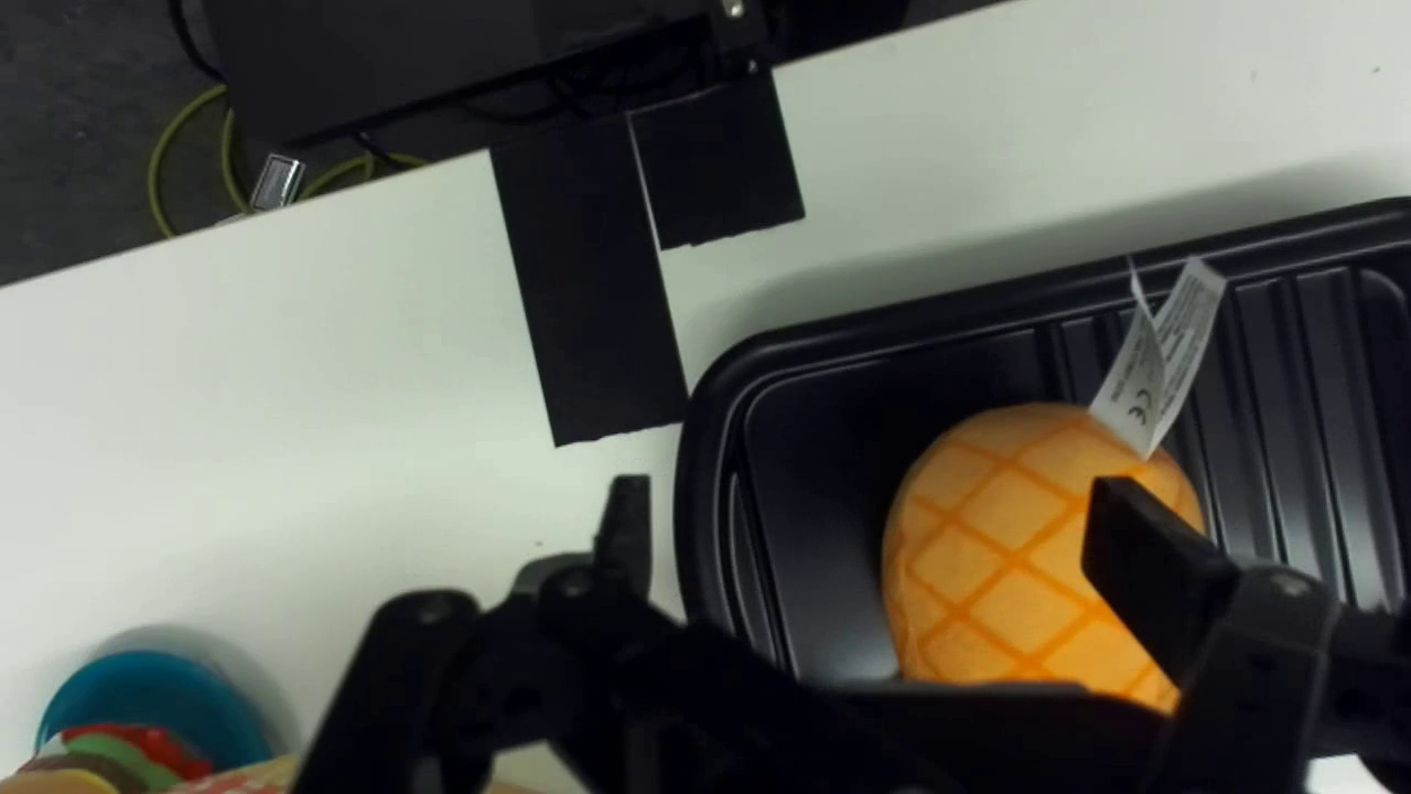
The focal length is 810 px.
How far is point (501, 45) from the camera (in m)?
0.31
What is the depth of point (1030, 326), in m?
0.25
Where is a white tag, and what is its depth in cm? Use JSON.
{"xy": [1139, 400], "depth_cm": 19.4}
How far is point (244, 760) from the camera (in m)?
0.30
